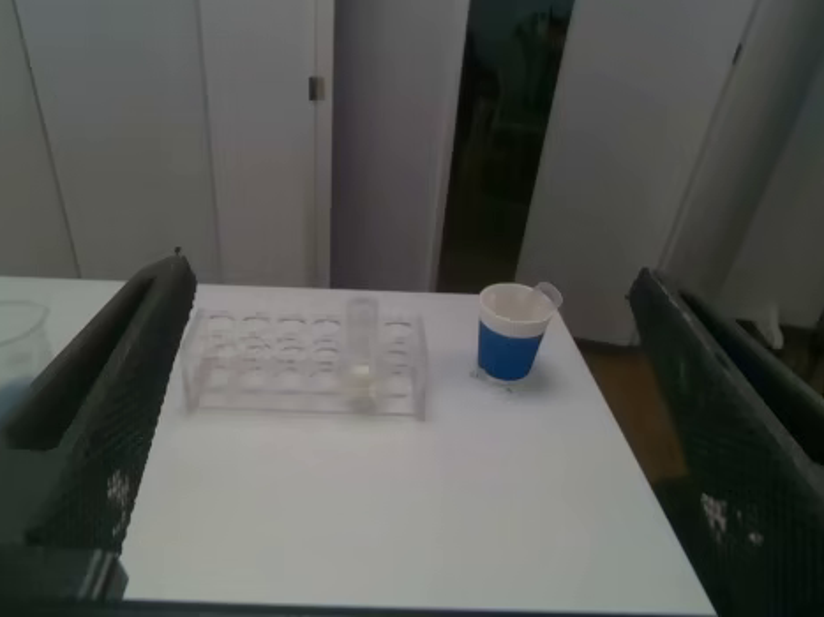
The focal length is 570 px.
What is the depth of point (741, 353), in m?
0.095
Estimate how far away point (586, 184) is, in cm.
156.6
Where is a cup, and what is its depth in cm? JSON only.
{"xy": [519, 307], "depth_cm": 61.1}
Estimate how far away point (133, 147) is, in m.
1.384
